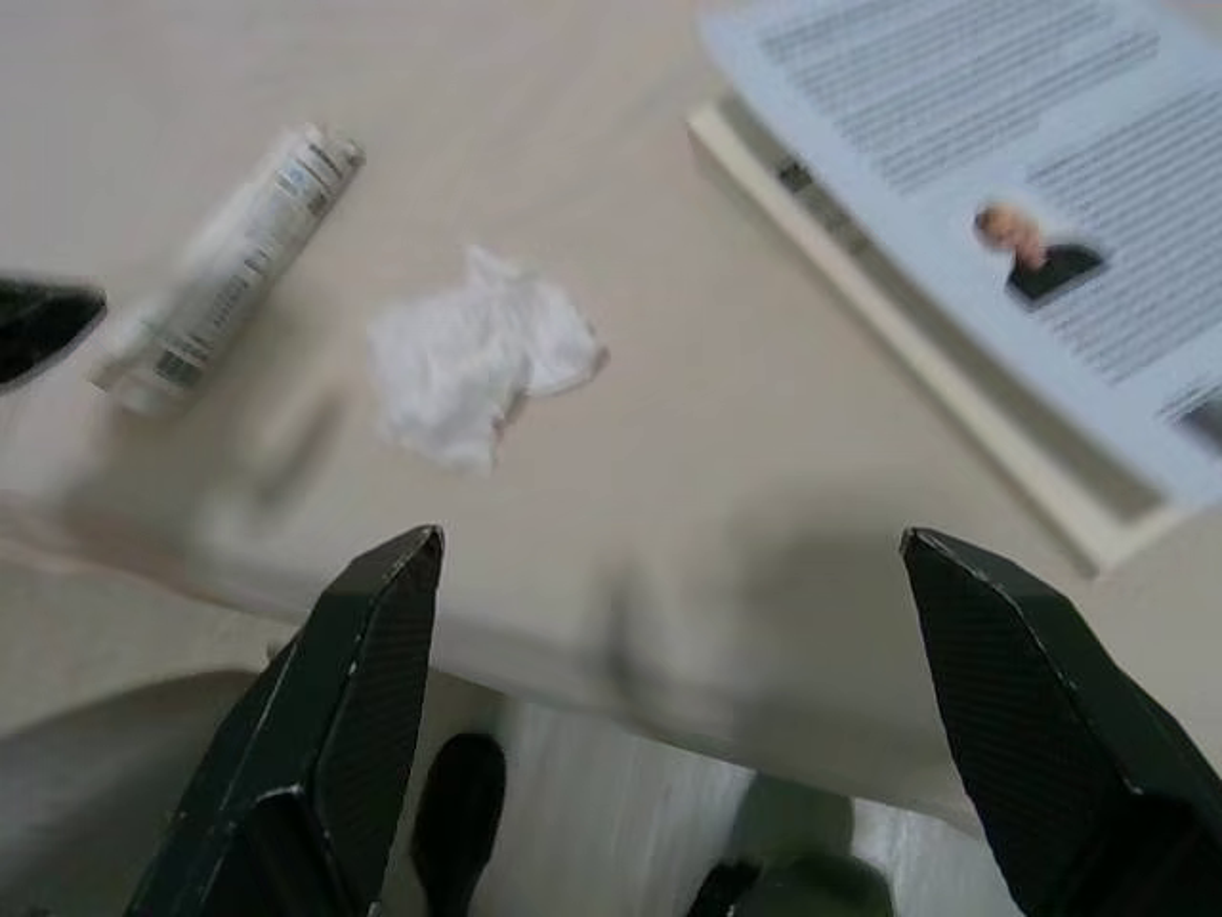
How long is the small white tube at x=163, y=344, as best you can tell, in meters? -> 0.137m
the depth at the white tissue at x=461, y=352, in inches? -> 10.8in
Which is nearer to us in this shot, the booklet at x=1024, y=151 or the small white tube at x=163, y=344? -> The booklet
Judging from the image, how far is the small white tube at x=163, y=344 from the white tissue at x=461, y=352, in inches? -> 4.7in
